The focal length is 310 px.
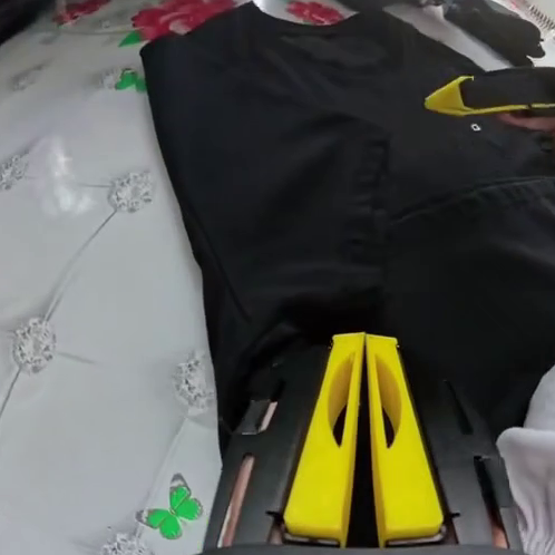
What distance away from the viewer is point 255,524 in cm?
5.4

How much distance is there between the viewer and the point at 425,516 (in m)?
0.047

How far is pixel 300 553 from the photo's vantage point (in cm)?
4.2

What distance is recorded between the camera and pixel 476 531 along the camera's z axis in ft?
0.132

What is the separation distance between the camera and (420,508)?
4.9 cm
